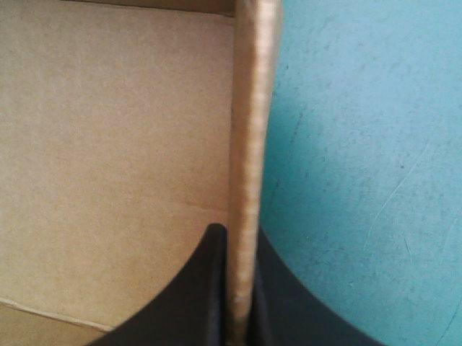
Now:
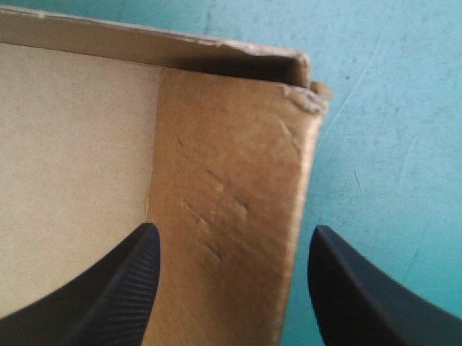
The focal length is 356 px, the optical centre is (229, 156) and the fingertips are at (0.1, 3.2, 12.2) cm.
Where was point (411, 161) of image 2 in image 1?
[452, 237]
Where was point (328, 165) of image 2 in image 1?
[383, 231]
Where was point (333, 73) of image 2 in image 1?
[391, 163]
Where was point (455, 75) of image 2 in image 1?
out of view
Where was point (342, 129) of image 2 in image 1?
[396, 205]
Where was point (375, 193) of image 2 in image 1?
[421, 259]
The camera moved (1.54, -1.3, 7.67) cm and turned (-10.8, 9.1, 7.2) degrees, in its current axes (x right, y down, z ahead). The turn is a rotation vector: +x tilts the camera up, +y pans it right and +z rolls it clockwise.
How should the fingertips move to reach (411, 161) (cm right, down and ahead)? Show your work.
In image 1: (452, 237)
Lens distortion: small
Without the rotation = (452, 237) rotated by (10.8, -9.1, -7.2) degrees = (380, 143)
Shift in x = 380 − 411 = -31 px
Pixels from centre = 380 − 229 = 151 px
Depth = (focal length × move right − pixels from centre × move ahead) ÷ shift = (356 × 1.54 − 151 × 7.67) ÷ (-31) = (548.24 − 1158.17) ÷ (-31) = -609.93 ÷ (-31) = 19.7 cm
Right of the camera = (x − centre x) × depth ÷ focal length = (411 − 229) × 19.7 ÷ 356 = 10.1 cm
Down from the camera = (y − centre y) × depth ÷ focal length = (161 − 156) × 19.7 ÷ 356 = 0.3 cm
Offset = (right, down, depth) − fingertips = (10.1, 0.3, 19.7) − (0.1, 3.2, 12.2) = (10.0, -2.9, 7.5) cm
Between the fingers? no
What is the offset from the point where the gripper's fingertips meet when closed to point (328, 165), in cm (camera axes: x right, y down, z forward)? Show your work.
In image 1: (383, 231)
Lens distortion: small
Without the rotation = (383, 231) rotated by (10.8, -9.1, -7.2) degrees = (321, 146)
Shift in y = 146 − 165 = -19 px
Pixels from centre = 146 − 156 = -10 px
Depth = (focal length × move down − pixels from centre × move ahead) ÷ shift = (356 × (-1.3) − (-10) × 7.67) ÷ (-19) = (-462.8 − (-76.7)) ÷ (-19) = -386.1 ÷ (-19) = 20.3 cm
Right of the camera = (x − centre x) × depth ÷ focal length = (328 − 229) × 20.3 ÷ 356 = 5.6 cm
Down from the camera = (y − centre y) × depth ÷ focal length = (165 − 156) × 20.3 ÷ 356 = 0.5 cm
Offset = (right, down, depth) − fingertips = (5.6, 0.5, 20.3) − (0.1, 3.2, 12.2) = (5.5, -2.7, 8.1) cm
Between the fingers? no
